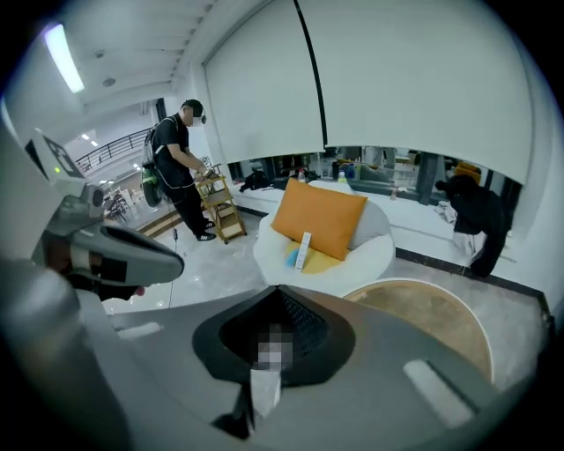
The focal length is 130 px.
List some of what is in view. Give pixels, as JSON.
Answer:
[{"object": "white paper slip", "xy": [262, 387]}]

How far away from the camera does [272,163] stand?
5.393 feet

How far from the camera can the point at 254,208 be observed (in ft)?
5.923

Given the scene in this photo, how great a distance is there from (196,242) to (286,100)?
1.834 metres

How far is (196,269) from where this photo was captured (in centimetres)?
108.2

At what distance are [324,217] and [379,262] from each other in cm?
36.9

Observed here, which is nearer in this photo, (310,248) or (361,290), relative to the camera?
(361,290)

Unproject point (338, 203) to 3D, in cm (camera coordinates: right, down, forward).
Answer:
(32.9, -10.3, 69.9)

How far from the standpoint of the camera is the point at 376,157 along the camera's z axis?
49.78 inches

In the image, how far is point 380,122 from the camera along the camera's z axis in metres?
0.661

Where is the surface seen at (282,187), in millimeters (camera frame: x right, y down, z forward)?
(31, -390, 1475)

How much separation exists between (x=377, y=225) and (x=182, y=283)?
4.920 feet

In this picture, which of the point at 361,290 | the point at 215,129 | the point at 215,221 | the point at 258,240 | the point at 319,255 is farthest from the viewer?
the point at 215,129

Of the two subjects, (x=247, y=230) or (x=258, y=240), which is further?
(x=247, y=230)

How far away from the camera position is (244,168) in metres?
2.313

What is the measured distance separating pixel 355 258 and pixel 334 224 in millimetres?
219

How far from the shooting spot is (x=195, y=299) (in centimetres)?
80.5

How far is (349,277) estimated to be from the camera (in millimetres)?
579
